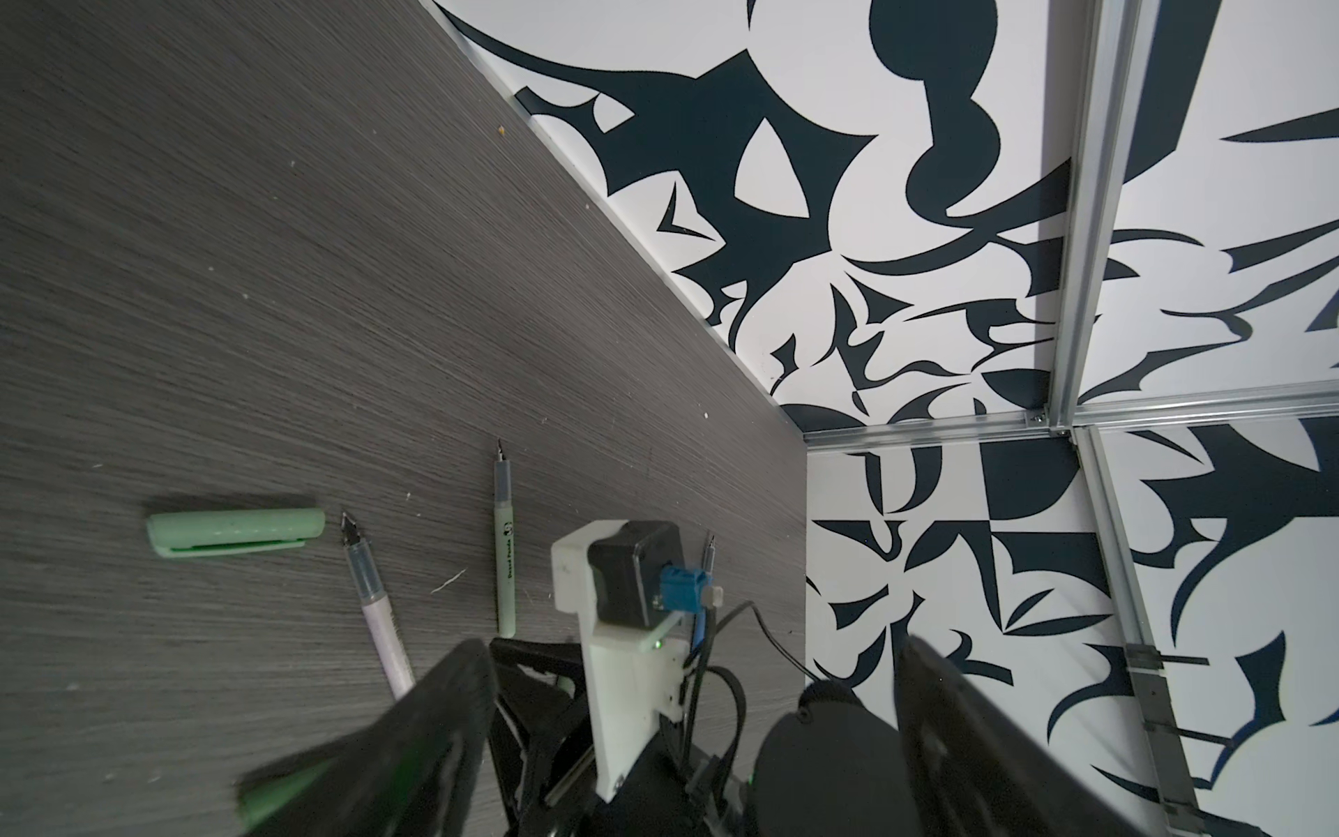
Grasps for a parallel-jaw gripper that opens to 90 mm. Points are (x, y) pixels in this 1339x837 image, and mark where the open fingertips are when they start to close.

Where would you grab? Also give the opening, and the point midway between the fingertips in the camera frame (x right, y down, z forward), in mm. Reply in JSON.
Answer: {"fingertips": [[333, 617], [399, 578]], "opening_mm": 34, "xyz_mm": [-170, 98, 249]}

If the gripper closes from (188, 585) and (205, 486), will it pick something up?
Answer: Yes

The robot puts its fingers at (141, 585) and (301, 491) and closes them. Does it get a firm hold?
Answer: No

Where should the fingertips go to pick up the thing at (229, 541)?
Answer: [[229, 581], [243, 484]]

